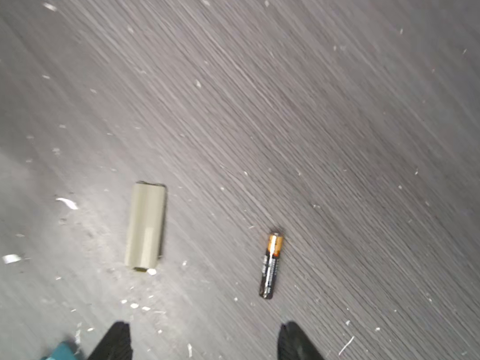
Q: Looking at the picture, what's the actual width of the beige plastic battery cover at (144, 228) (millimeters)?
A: 26 mm
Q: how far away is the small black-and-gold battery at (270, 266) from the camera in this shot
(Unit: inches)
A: 8.2 in
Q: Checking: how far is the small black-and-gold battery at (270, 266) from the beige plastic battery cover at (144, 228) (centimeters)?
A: 9.3 cm
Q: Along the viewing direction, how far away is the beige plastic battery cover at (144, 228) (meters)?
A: 0.216 m
